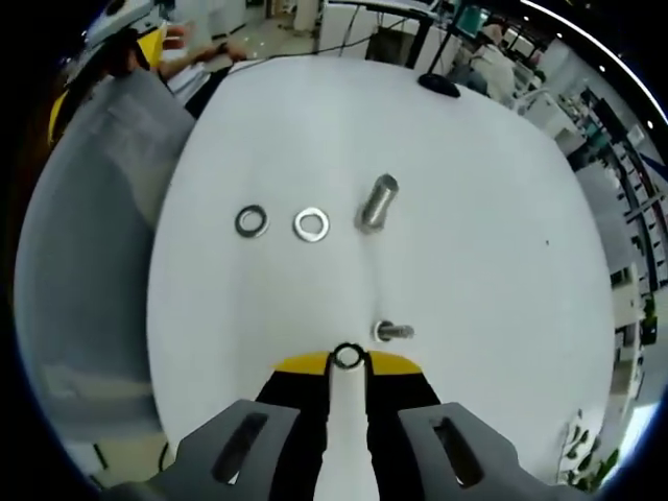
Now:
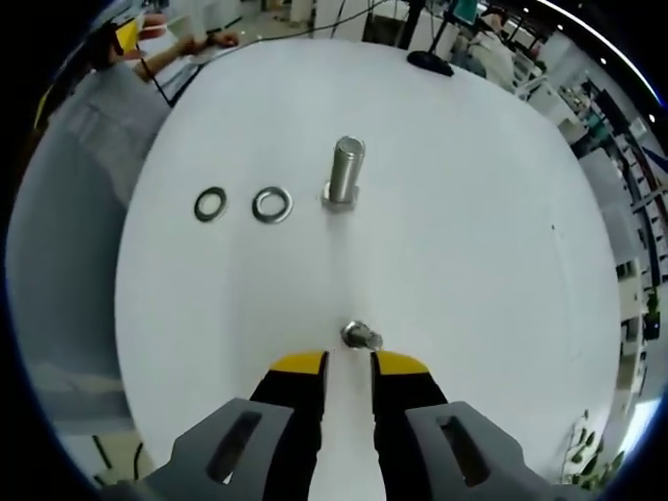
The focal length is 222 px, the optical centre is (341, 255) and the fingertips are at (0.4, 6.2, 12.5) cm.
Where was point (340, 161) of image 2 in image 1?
[378, 194]
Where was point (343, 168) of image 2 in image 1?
[379, 199]
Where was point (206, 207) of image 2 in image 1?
[247, 223]
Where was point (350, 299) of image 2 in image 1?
[378, 305]
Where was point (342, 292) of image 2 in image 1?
[373, 300]
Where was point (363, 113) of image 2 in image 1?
[384, 138]
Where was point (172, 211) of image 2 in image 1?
[210, 225]
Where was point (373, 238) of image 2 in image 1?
[397, 254]
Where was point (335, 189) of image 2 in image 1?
[368, 214]
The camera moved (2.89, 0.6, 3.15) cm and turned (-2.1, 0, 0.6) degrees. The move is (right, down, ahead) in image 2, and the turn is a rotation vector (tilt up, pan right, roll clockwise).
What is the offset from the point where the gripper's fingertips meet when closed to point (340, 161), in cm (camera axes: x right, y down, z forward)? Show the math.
Match in image 1: (378, 194)
Lens distortion: small
Without the rotation = (378, 194) rotated by (2.1, 0, -0.6) degrees = (378, 185)
Shift in x = 378 − 340 = 38 px
Pixels from centre = 378 − 341 = 37 px
Depth = (focal length × move right − pixels from centre × move ahead) ÷ shift = (222 × 2.89 − 37 × 3.15) ÷ 38 = (641.58 − 116.55) ÷ 38 = 525.03 ÷ 38 = 13.8 cm
Right of the camera ≈ -0.1 cm
Down from the camera ≈ -6.2 cm
From the fingertips = (right, down, depth) − fingertips = (-0.1, -6.2, 13.8) − (0.4, 6.2, 12.5) = (-0.5, -12.4, 1.3) cm
Between the fingers? no
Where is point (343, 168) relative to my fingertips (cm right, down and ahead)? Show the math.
Match in image 1: (379, 199)
Lens distortion: small
Without the rotation = (379, 199) rotated by (2.1, 0, -0.6) degrees = (379, 190)
Shift in x = 379 − 343 = 36 px
Pixels from centre = 379 − 341 = 38 px
Depth = (focal length × move right − pixels from centre × move ahead) ÷ shift = (222 × 2.89 − 38 × 3.15) ÷ 36 = (641.58 − 119.7) ÷ 36 = 521.88 ÷ 36 = 14.5 cm
Right of the camera ≈ 0.1 cm
Down from the camera ≈ -6.0 cm
From the fingertips = (right, down, depth) − fingertips = (0.1, -6.0, 14.5) − (0.4, 6.2, 12.5) = (-0.3, -12.2, 2.0) cm
Between the fingers? no
